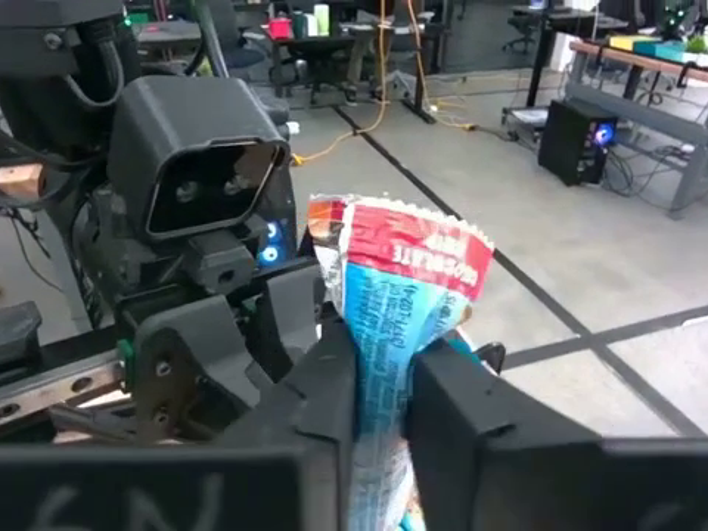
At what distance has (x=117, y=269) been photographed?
0.171 meters

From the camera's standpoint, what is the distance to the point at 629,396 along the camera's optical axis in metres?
1.776

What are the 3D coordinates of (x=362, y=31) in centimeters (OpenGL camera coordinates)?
(6.4, 191.3, -390.4)

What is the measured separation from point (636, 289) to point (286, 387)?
2651 mm

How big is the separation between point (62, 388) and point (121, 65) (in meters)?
0.125

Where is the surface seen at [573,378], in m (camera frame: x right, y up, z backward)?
(0.830, -0.428, -1.842)

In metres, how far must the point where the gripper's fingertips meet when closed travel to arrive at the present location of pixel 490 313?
2.139

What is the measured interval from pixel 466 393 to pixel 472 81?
6.041 meters

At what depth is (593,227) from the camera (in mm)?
2826

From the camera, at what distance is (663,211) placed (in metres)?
3.020

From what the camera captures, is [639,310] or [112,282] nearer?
[112,282]

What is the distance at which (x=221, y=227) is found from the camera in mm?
184

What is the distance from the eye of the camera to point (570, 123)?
3.228 m

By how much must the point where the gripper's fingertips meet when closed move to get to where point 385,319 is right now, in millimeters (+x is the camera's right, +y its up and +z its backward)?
(-1, 8, 20)

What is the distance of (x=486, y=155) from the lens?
374.6 centimetres

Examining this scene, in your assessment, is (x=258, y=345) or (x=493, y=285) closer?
(x=258, y=345)

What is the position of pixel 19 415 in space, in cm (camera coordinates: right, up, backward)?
(-10.2, -4.6, -14.2)

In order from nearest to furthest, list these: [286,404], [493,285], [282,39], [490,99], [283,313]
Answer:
[286,404] → [283,313] → [493,285] → [282,39] → [490,99]

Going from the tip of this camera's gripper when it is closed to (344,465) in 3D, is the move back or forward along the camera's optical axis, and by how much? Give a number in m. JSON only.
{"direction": "back", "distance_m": 0.038}

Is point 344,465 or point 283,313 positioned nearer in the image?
point 344,465

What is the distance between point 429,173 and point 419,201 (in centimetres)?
45.7

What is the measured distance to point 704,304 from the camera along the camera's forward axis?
7.391 ft

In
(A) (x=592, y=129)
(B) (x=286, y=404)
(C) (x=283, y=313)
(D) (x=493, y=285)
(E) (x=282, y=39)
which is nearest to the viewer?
(B) (x=286, y=404)

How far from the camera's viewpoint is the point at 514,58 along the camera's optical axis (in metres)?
5.383

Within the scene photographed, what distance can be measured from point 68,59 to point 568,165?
3.540 metres

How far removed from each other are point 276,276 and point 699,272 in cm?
290.6

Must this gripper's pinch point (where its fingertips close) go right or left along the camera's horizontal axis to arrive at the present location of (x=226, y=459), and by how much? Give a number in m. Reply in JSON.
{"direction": "left", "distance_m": 0.017}
